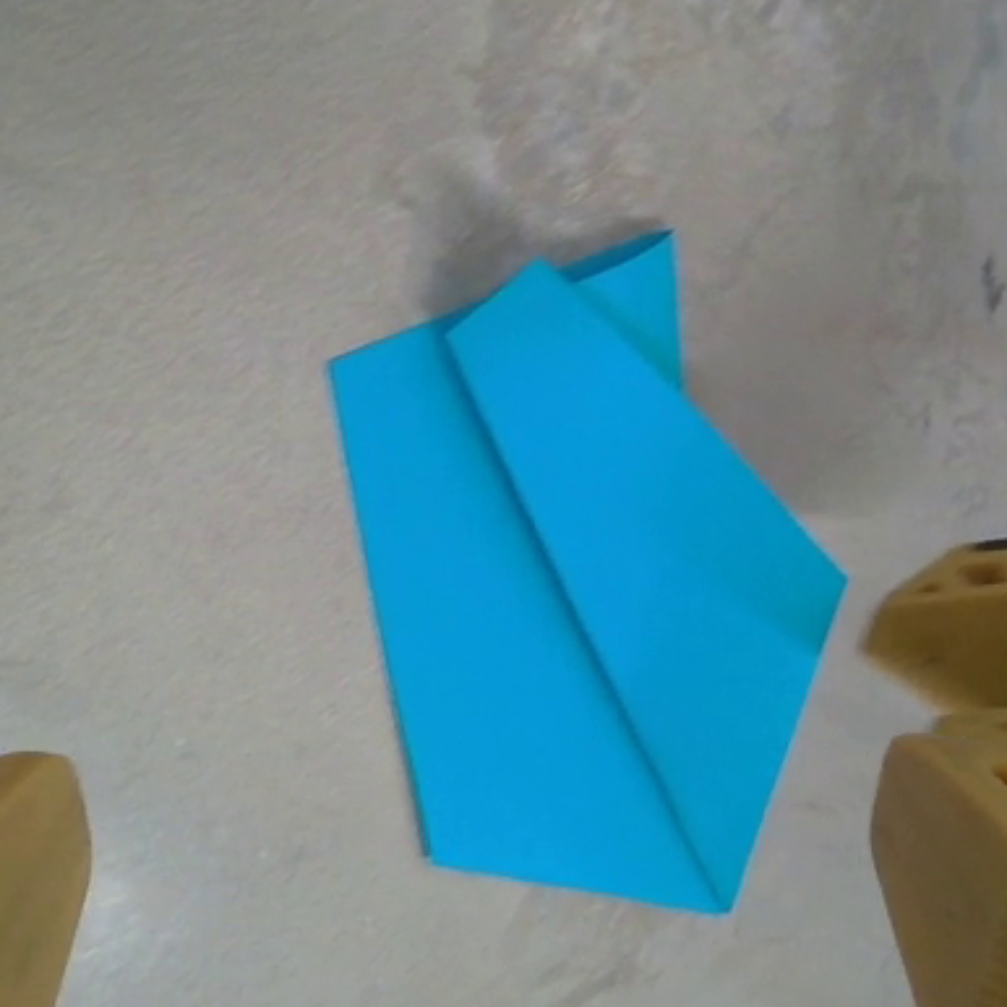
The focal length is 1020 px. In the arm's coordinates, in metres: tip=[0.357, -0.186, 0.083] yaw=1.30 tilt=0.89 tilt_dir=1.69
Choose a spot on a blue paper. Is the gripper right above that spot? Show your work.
Blue paper: pixel (603, 606)
Spot straight below the gripper: (102, 617)
Error right in the picture ~ 0.091 m
Error up in the picture ~ -0.017 m
Picture right, in the arm's axes = (cos(yaw), sin(yaw)) = (cos(1.30), sin(1.30)) = (0.267, 0.964)
Picture up, in the arm's axes = (-sin(yaw), cos(yaw)) = (-0.964, 0.267)
Move = error right * picture right + error up * picture up = 0.091 * (0.267, 0.964) + (-0.017) * (-0.964, 0.267) = (0.041, 0.083) m
New position = tip + move = (0.357, -0.186) + (0.041, 0.083) = (0.398, -0.103) m
Length of the move = sqrt(0.041**2 + 0.083**2) = 0.093 m
Lined up (within 0.02 m)? 0.093 >= 0.02, so no
